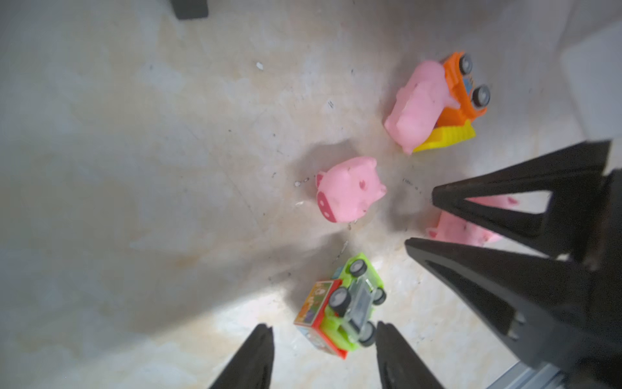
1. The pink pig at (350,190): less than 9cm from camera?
nope
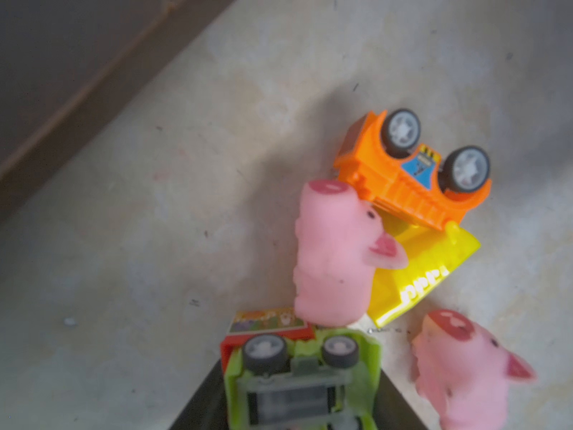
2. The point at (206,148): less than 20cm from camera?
yep
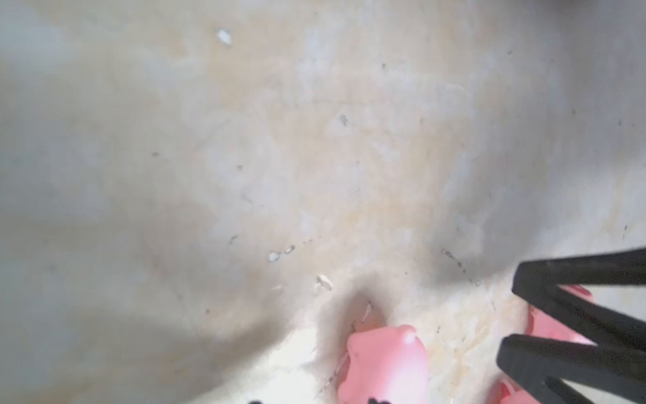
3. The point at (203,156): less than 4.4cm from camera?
nope
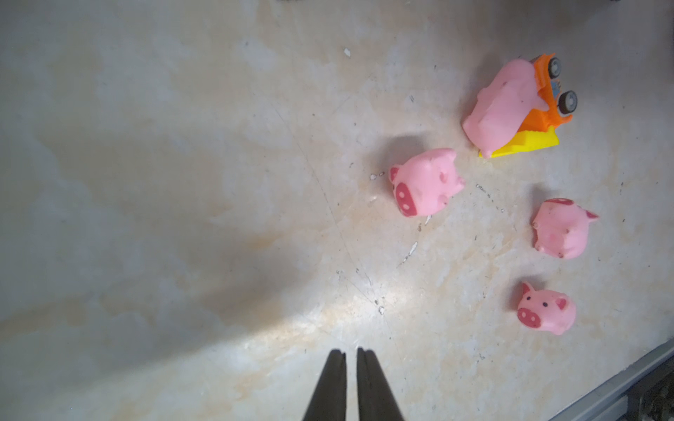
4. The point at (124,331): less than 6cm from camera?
nope
